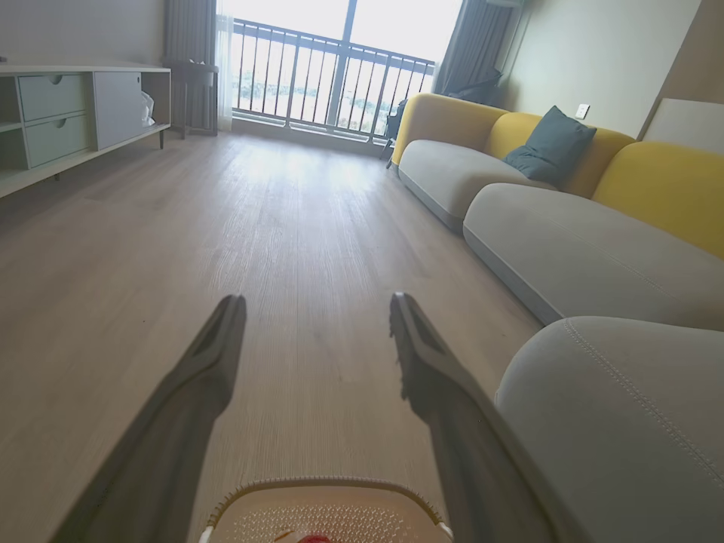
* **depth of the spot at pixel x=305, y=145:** 3.18 m
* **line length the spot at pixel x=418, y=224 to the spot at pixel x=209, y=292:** 1.20 m
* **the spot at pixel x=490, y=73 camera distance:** 3.29 m
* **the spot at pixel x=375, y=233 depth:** 1.72 m
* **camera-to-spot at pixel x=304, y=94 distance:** 3.36 m
